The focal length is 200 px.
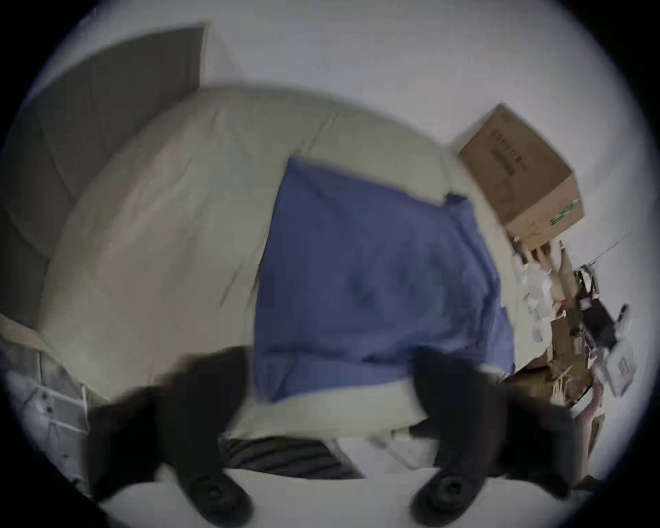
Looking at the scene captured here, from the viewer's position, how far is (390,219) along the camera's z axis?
1.216 feet

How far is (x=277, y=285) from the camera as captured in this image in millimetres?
253

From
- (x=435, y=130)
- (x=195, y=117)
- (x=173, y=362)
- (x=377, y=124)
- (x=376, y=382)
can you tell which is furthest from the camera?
(x=435, y=130)

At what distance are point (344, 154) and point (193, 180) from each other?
0.341m

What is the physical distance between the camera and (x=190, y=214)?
0.248 m

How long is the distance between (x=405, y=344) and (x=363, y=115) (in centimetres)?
77.4

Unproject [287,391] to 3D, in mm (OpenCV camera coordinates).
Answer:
(-51, 152, 199)

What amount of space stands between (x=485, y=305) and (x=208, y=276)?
0.570 metres

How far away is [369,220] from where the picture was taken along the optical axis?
351mm

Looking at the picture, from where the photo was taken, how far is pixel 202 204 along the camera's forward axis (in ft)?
0.859

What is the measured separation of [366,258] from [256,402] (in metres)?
0.264

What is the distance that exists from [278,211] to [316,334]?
19.4cm

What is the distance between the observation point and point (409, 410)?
0.240m

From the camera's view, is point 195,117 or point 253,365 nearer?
point 253,365

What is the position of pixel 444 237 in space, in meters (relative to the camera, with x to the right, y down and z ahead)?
(0.275, -0.067, 0.415)

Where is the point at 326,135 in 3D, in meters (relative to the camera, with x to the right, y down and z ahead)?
(-0.011, -0.340, 0.443)

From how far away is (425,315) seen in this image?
0.307 m

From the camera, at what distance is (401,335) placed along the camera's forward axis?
27.7 cm

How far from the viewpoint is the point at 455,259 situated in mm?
397

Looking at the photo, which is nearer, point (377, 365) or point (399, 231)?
point (377, 365)

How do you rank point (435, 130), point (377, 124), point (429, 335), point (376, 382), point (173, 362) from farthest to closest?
point (435, 130)
point (377, 124)
point (429, 335)
point (376, 382)
point (173, 362)

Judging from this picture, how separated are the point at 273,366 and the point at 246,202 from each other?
0.247m
